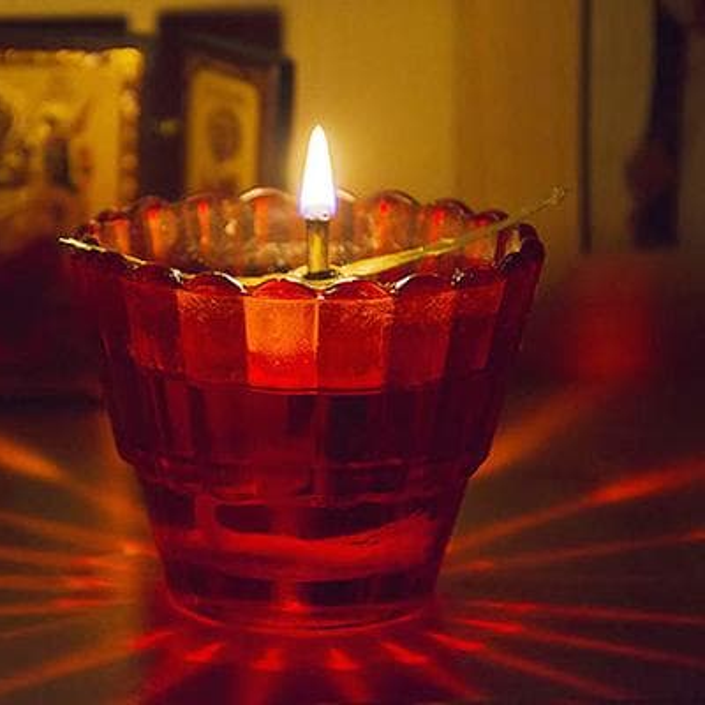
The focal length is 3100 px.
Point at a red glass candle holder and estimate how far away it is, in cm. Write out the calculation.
Pixel: (302, 393)
Endpoints: (259, 189), (348, 623)
Span in the image = √((348 - 259)² + (623 - 189)²) = 443 px
True span ≈ 7.3 cm
Distance = focal length × true span / span in the image = 3100 × 7.3 / 443 = 51.1 cm
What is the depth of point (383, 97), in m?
0.687
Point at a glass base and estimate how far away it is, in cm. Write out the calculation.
Pixel: (302, 554)
Endpoints: (161, 554), (443, 554)
Span in the image = 443 - 161 = 282 px
True span ≈ 4.7 cm
Distance = focal length × true span / span in the image = 3100 × 4.7 / 282 = 51.7 cm
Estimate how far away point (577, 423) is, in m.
0.661
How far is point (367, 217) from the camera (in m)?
0.586
